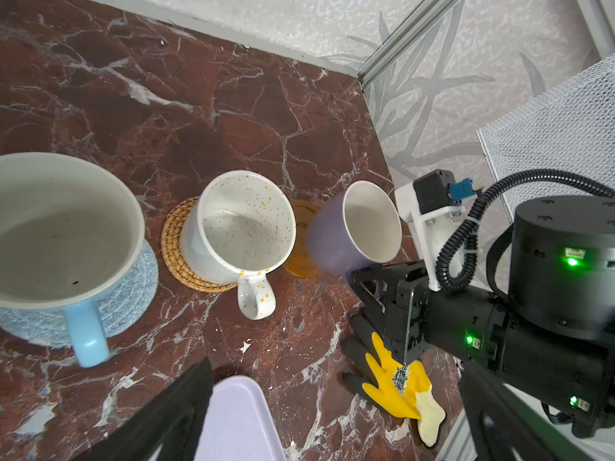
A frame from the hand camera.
The separation between the fingertips and the tan rattan coaster at <173, 260> measures 10 inches.
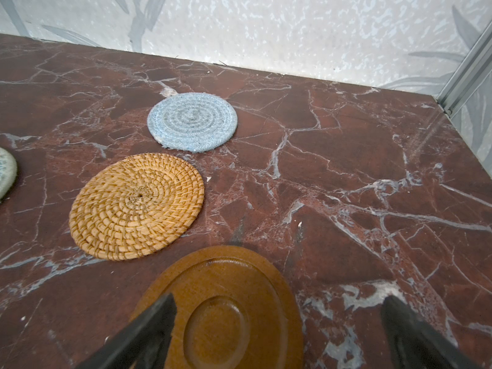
The separation between the fingertips and the rattan coaster at <138, 204> measures 6 inches.
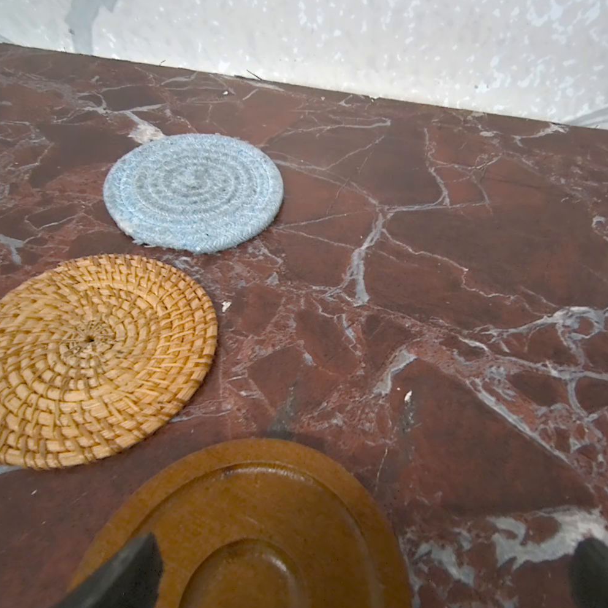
The separation between the fingertips and the grey-blue coaster at <192, 190> measures 9 inches.
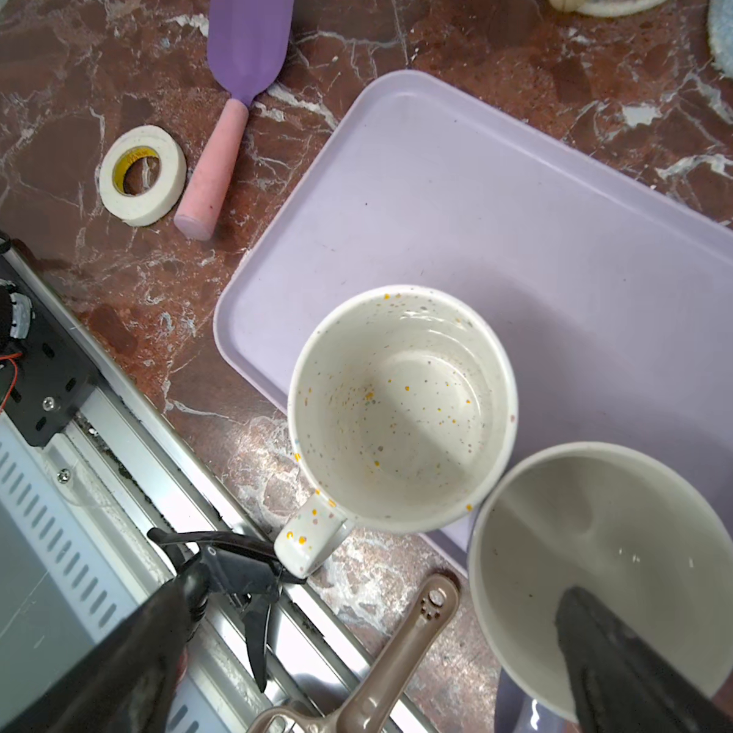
The separation between the fingertips and the white mug at <403, 405> measures 6 inches.
